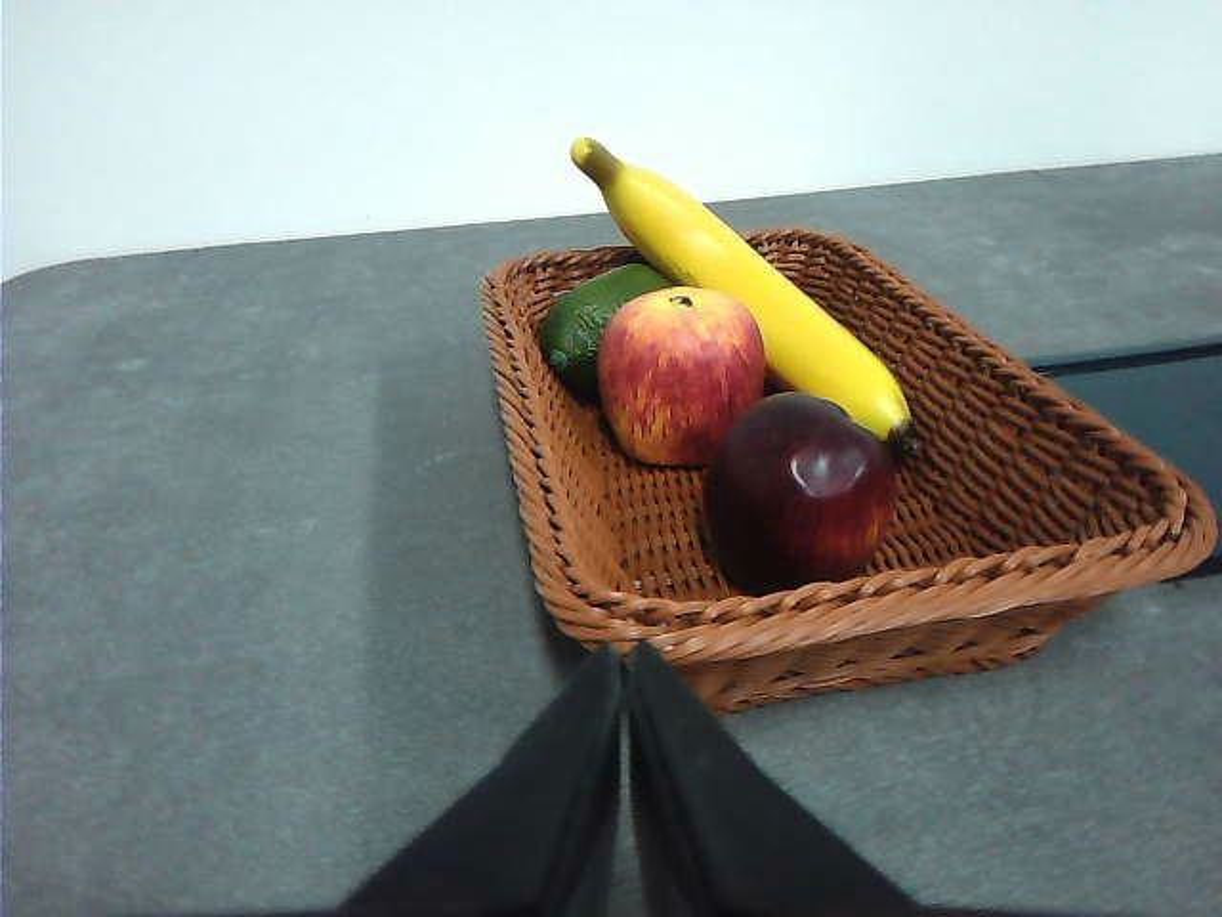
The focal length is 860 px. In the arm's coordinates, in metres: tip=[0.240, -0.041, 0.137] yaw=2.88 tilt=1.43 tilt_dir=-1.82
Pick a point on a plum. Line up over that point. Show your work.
Plum: pixel (799, 490)
Going straight down, the gripper lands: below the image
Gap right in the image ≈ 0.050 m
Gap up in the image ≈ 0.135 m
Image right, in the arm's axes = (cos(yaw), sin(yaw)) = (cos(2.88), sin(2.88)) = (-0.966, 0.259)
Image up, in the arm's axes = (-sin(yaw), cos(yaw)) = (-0.259, -0.966)
Move = gap right × image right + gap up × image up = 0.050 × (-0.966, 0.259) + 0.135 × (-0.259, -0.966) = (-0.083, -0.117) m
New position = tip + move = (0.240, -0.041) + (-0.083, -0.117) = (0.157, -0.158) m
Distance to move = √((-0.083)² + (-0.117)²) = 0.143 m
Lined up before moving (within 0.02 m)? 0.143 ≥ 0.02, so no
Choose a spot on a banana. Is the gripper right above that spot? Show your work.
Banana: pixel (764, 295)
Going straight down, the gripper lands: below the image
Gap right in the image ≈ 0.059 m
Gap up in the image ≈ 0.285 m
Image right, in the arm's axes = (cos(yaw), sin(yaw)) = (cos(2.88), sin(2.88)) = (-0.966, 0.259)
Image up, in the arm's axes = (-sin(yaw), cos(yaw)) = (-0.259, -0.966)
Move = gap right × image right + gap up × image up = 0.059 × (-0.966, 0.259) + 0.285 × (-0.259, -0.966) = (-0.131, -0.260) m
New position = tip + move = (0.240, -0.041) + (-0.131, -0.260) = (0.109, -0.301) m
Distance to move = √((-0.131)² + (-0.260)²) = 0.291 m
Lined up (within 0.02 m)? 0.291 ≥ 0.02, so no
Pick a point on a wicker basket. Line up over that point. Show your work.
Wicker basket: pixel (573, 553)
Going straight down, the gripper lands: below the image
Gap right in the image ≈ -0.017 m
Gap up in the image ≈ 0.104 m
Image right, in the arm's axes = (cos(yaw), sin(yaw)) = (cos(2.88), sin(2.88)) = (-0.966, 0.259)
Image up, in the arm's axes = (-sin(yaw), cos(yaw)) = (-0.259, -0.966)
Move = gap right × image right + gap up × image up = -0.017 × (-0.966, 0.259) + 0.104 × (-0.259, -0.966) = (-0.011, -0.105) m
New position = tip + move = (0.240, -0.041) + (-0.011, -0.105) = (0.229, -0.146) m
Distance to move = √((-0.011)² + (-0.105)²) = 0.106 m
Lined up before moving (within 0.02 m)? 0.106 ≥ 0.02, so no
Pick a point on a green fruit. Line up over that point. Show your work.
Green fruit: pixel (592, 316)
Going straight down, the gripper lands: below the image
Gap right in the image ≈ -0.019 m
Gap up in the image ≈ 0.280 m
Image right, in the arm's axes = (cos(yaw), sin(yaw)) = (cos(2.88), sin(2.88)) = (-0.966, 0.259)
Image up, in the arm's axes = (-sin(yaw), cos(yaw)) = (-0.259, -0.966)
Move = gap right × image right + gap up × image up = -0.019 × (-0.966, 0.259) + 0.280 × (-0.259, -0.966) = (-0.054, -0.275) m
New position = tip + move = (0.240, -0.041) + (-0.054, -0.275) = (0.186, -0.316) m
Distance to move = √((-0.054)² + (-0.275)²) = 0.280 m
Lined up before moving (within 0.02 m)? 0.280 ≥ 0.02, so no
